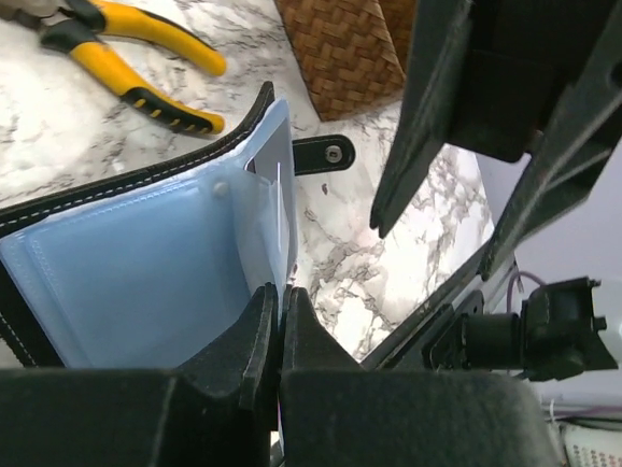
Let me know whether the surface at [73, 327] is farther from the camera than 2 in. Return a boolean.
True
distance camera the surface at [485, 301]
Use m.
0.589 m.
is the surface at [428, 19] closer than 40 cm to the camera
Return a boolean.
True
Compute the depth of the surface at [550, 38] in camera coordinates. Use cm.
17.0 cm.
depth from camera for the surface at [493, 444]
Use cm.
3.0 cm.
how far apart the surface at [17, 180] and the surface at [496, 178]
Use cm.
68.7 cm.
